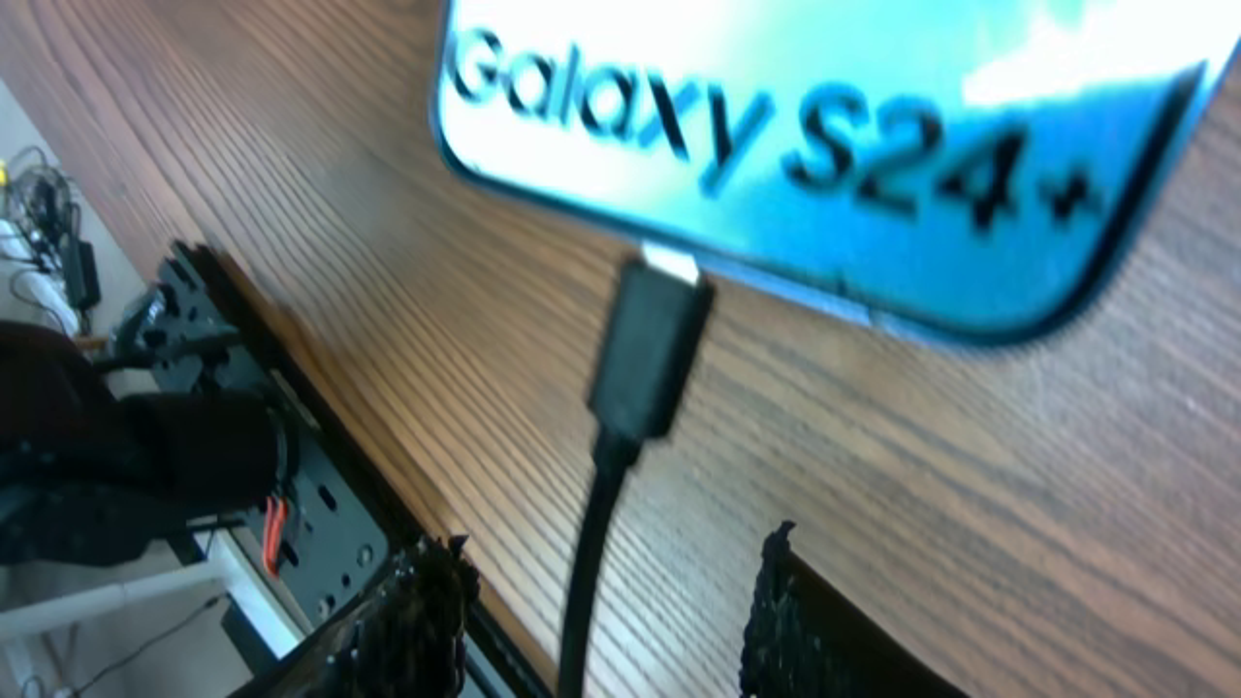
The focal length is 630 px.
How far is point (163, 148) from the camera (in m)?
0.428
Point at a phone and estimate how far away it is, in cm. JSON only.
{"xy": [894, 156], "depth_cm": 5.5}
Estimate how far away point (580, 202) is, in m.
0.072
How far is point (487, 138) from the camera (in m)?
0.076
